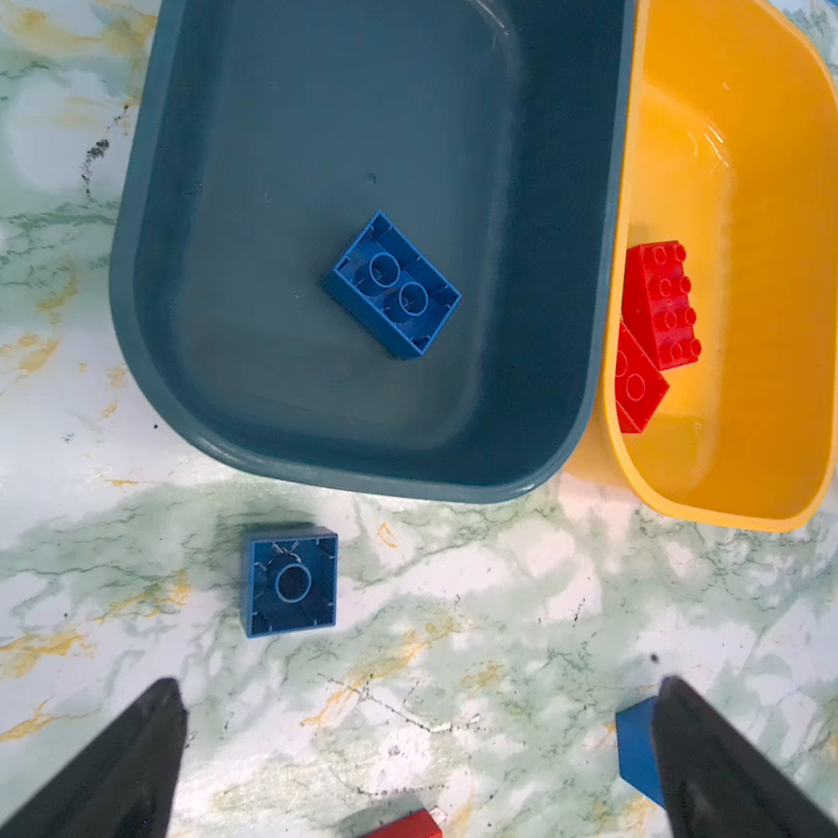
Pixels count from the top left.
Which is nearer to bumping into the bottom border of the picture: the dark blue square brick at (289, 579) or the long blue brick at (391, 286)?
the dark blue square brick
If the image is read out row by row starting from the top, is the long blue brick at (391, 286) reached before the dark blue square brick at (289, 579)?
yes
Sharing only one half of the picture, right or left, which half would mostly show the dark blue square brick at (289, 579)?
left
